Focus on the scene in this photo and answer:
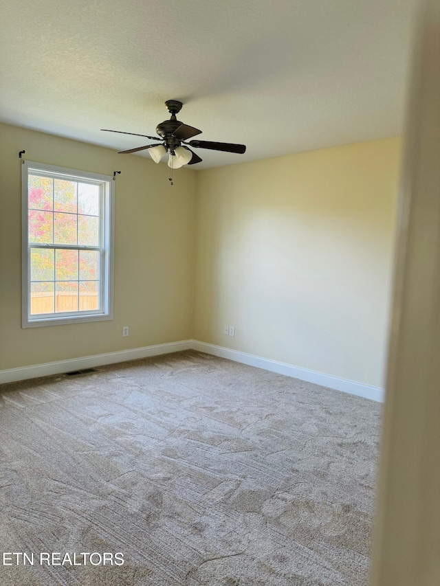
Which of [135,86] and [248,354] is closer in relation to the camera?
[135,86]

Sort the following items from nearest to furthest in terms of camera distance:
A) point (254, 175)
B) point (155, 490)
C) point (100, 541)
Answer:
point (100, 541)
point (155, 490)
point (254, 175)

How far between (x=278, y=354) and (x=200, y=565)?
3.09 metres

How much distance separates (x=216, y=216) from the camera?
5262 millimetres

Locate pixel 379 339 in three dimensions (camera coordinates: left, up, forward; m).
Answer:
(-1.56, -0.46, 3.78)

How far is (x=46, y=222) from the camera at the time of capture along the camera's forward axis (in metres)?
4.09

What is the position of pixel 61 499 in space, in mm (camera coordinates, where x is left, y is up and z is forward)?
(869, -1131, 2119)

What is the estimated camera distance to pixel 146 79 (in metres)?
2.63

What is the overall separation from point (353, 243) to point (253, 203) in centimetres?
143

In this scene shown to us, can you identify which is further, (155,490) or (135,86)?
(135,86)

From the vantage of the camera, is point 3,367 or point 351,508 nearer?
point 351,508

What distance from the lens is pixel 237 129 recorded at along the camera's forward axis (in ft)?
11.9

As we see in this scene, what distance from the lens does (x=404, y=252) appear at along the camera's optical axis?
0.29 metres

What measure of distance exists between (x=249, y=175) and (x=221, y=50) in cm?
262

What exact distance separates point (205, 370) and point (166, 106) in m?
2.86

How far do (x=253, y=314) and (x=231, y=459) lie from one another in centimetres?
249

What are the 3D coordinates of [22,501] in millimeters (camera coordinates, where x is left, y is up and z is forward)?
(1062, -1123, 2078)

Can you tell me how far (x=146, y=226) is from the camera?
4934mm

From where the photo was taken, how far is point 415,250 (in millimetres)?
279

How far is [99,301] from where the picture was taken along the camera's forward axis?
4648mm

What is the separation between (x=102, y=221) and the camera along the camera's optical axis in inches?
180

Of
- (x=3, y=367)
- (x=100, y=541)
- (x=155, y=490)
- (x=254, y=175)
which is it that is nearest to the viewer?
(x=100, y=541)

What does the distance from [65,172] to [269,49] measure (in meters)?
2.73
